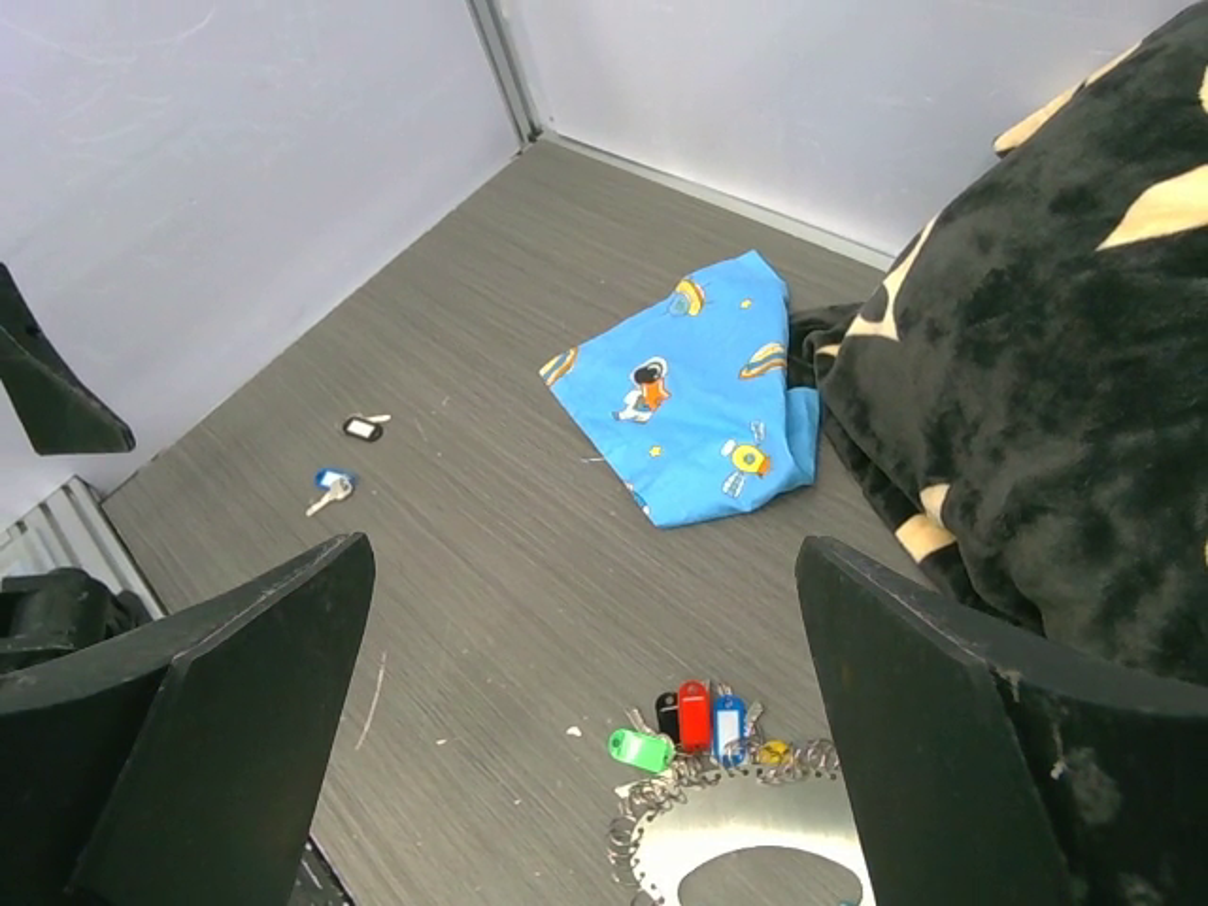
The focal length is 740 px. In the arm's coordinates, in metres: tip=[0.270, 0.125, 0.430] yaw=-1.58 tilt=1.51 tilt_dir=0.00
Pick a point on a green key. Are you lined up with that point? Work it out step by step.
Green key: pixel (638, 750)
Going straight down, the gripper lands at: (730, 859)
Error right in the picture ~ -0.058 m
Error up in the picture ~ 0.071 m
Picture right, in the arm's axes = (cos(yaw), sin(yaw)) = (cos(-1.58), sin(-1.58)) = (-0.009, -1.000)
Picture up, in the arm's axes = (-sin(yaw), cos(yaw)) = (1.000, -0.009)
Move = error right * picture right + error up * picture up = -0.058 * (-0.009, -1.000) + 0.071 * (1.000, -0.009) = (0.072, 0.057) m
New position = tip + move = (0.270, 0.125) + (0.072, 0.057) = (0.342, 0.182) m
Distance to move = sqrt(0.072**2 + 0.057**2) = 0.092 m
Lined up (within 0.02 m)? 0.092 >= 0.02, so no
